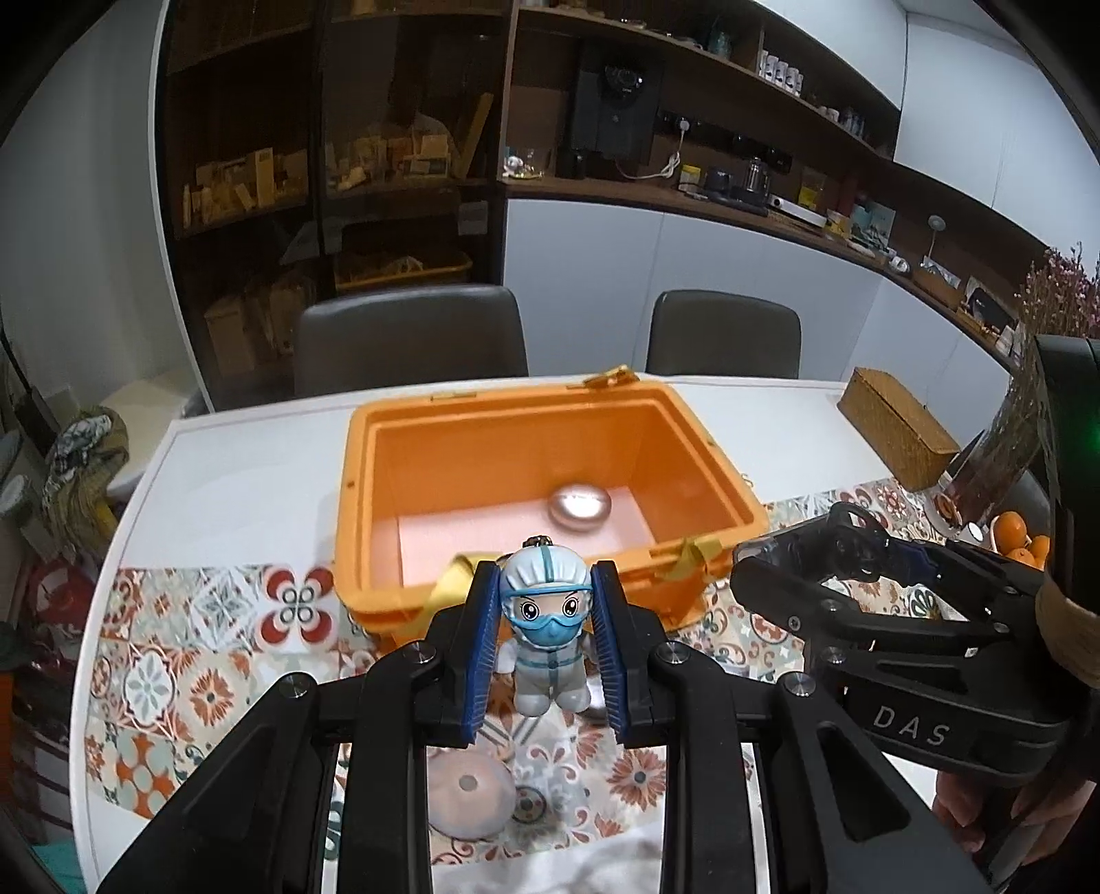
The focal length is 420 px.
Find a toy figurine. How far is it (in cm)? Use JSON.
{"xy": [544, 578], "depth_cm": 10.6}
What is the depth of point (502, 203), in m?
0.787
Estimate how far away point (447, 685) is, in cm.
7.2
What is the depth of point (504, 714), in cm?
29.9
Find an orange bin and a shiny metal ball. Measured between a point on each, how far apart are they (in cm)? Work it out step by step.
Orange bin: at (445, 476), depth ~ 39.2 cm
Shiny metal ball: at (578, 507), depth ~ 42.0 cm
Difference in the image plane ~ 13.2 cm
Depth difference = 42.0 - 39.2 = 2.8 cm
Distance = sqrt(difference in the image plane**2 + depth difference**2) = sqrt(13.2**2 + 2.8**2) = 13.5 cm
